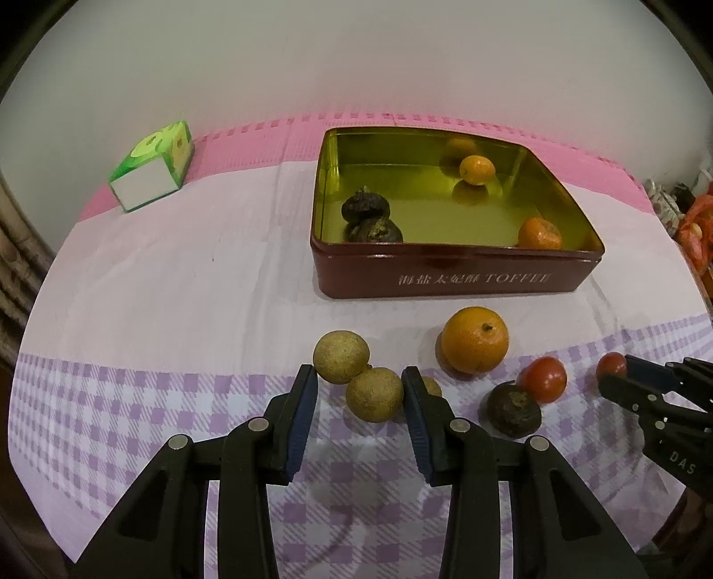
**Question:** What is the depth value of the spot at (504, 116) (mm)? Use a full sentence.
**Answer:** As far as I can tell, the spot at (504, 116) is 357 millimeters from the camera.

**Question:** Calculate the distance from the spot at (142, 306) to the spot at (410, 95). Answer in mm. Use a full sentence.
**Answer:** From the spot at (142, 306) to the spot at (410, 95) it is 460 millimeters.

**Question:** Out of the spot at (313, 237) and the spot at (410, 95), which is closer in? Use a full sentence.
**Answer:** Of the spot at (313, 237) and the spot at (410, 95), the shallower in depth is the spot at (313, 237).

